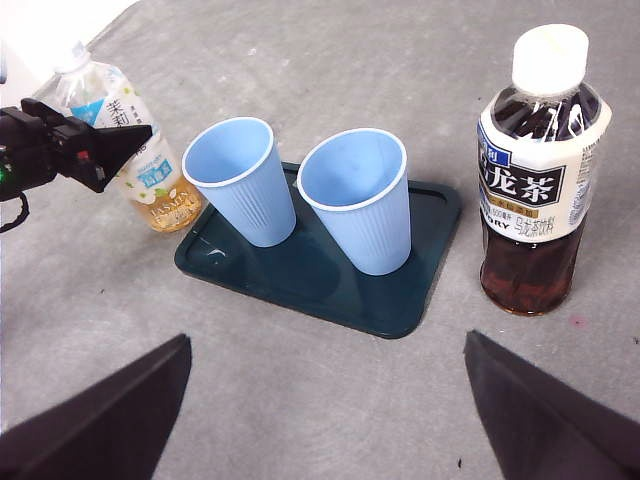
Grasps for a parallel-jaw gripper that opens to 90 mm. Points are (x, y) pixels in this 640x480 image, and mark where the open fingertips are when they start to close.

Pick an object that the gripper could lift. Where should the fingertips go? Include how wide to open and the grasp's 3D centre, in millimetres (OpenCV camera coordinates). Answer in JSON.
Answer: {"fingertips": [[304, 210], [414, 174]], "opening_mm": 90, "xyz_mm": [24, -36, 350]}

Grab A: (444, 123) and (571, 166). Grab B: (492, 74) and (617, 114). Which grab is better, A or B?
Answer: B

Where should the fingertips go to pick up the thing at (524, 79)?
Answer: [[479, 80], [612, 129]]

